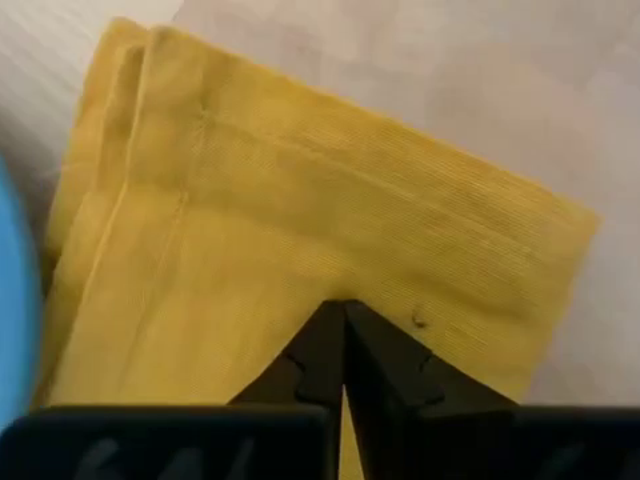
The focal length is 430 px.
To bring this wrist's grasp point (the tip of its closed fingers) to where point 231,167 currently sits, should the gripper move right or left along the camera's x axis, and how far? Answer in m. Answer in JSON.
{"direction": "left", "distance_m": 0.026}

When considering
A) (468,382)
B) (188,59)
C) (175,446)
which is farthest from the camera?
(188,59)

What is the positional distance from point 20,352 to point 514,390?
0.382ft

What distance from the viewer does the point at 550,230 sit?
0.10m

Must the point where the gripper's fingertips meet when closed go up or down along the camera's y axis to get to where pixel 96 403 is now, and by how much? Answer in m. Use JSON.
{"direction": "down", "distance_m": 0.022}

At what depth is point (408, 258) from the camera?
10.1cm

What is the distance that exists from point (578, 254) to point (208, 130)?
9.0 centimetres

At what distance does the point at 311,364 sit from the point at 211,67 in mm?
70

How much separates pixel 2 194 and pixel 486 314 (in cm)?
11.7

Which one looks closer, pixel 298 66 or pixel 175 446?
pixel 175 446

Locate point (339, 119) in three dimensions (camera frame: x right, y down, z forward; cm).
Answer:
(0.4, -2.7, 9.8)

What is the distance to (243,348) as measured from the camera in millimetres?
104

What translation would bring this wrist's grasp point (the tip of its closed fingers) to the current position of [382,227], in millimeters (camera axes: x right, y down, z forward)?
(9, -22, -10)

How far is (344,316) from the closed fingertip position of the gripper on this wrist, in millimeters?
16

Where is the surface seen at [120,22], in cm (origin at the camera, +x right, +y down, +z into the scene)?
(-5.0, -5.4, 10.4)

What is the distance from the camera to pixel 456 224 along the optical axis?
9.8 cm

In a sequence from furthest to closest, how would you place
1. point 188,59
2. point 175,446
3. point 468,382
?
point 188,59, point 468,382, point 175,446

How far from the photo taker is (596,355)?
0.357 feet

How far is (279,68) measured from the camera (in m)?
0.11

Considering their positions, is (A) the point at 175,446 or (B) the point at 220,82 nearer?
(A) the point at 175,446

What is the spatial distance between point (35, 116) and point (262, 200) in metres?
0.07

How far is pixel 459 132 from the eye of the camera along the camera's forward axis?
0.11 meters

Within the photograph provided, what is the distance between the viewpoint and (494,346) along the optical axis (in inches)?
4.02

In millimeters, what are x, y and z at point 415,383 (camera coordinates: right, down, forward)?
(14, 21, 64)

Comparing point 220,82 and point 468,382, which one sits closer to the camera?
point 468,382

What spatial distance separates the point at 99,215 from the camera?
0.10 meters

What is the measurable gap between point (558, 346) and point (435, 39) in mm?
82
